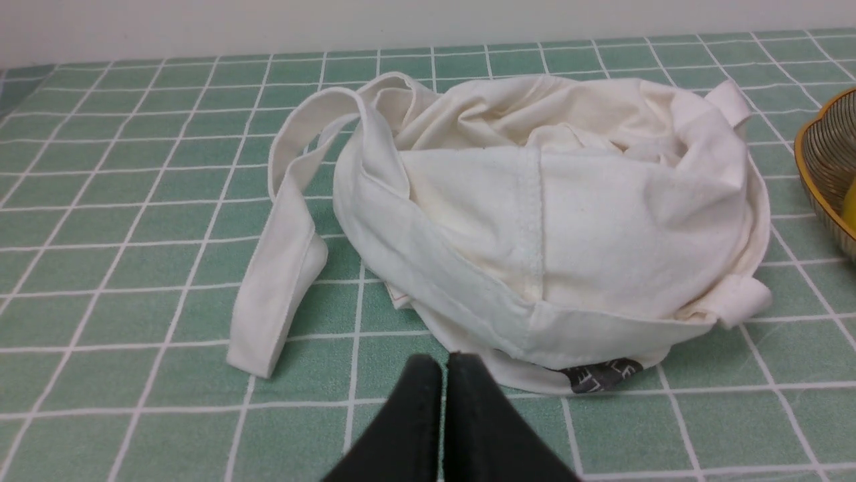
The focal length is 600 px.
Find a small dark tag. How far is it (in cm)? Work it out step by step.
Pixel: (600, 375)
Edge pixels: (570, 382), (643, 369)
Size in the image = √((643 − 570)² + (382 − 369)²) = 74 px
Actual size ≈ 3.3 cm
Depth = focal length × actual size ÷ size in the image = 600 × 3.3 ÷ 74 = 26.8 cm
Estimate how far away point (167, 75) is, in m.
0.504
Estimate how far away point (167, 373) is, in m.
0.287
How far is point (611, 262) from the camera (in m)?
0.240
